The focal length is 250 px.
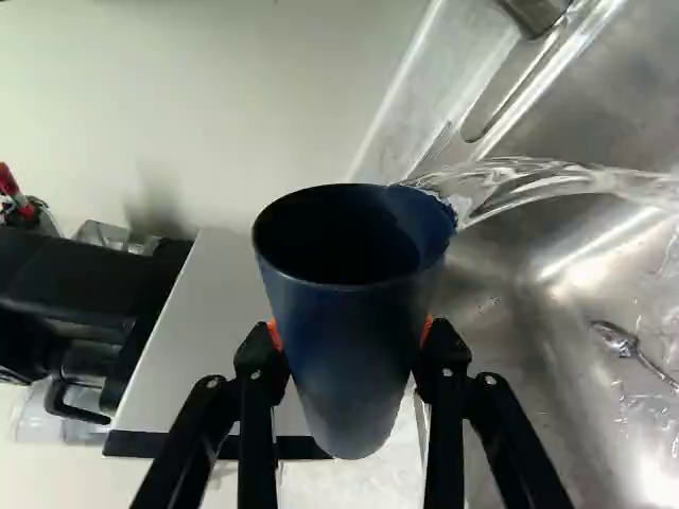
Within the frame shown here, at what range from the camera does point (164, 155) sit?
45.5 cm

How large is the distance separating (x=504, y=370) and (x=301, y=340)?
0.302 meters

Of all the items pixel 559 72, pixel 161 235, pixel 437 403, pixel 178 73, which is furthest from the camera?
pixel 161 235

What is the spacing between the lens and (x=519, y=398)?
0.280 meters

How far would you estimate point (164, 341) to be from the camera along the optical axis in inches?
14.36

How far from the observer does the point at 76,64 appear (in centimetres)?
34.1

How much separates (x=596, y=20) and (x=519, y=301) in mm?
314

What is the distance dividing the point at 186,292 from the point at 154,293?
2.31 inches

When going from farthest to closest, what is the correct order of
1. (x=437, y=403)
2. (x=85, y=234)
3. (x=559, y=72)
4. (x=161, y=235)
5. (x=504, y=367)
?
1. (x=161, y=235)
2. (x=85, y=234)
3. (x=504, y=367)
4. (x=559, y=72)
5. (x=437, y=403)

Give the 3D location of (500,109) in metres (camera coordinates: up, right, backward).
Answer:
(0.168, 0.163, -0.271)

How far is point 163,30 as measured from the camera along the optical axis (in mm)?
317

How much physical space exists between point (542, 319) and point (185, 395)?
50.4cm

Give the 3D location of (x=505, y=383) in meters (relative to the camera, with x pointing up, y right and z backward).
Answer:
(-0.056, 0.074, -0.119)

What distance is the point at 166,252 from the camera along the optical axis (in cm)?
47.9

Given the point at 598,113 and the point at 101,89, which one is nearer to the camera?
the point at 598,113

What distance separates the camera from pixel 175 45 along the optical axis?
330 millimetres

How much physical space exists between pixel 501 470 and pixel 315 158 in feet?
1.543

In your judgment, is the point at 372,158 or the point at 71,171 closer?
the point at 372,158

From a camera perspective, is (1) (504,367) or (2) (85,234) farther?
(2) (85,234)

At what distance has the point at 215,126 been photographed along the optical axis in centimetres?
41.5

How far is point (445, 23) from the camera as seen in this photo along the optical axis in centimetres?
29.5

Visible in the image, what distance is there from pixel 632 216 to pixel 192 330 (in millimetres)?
608

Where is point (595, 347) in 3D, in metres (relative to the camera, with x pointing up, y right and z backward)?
(-0.102, 0.305, -0.308)
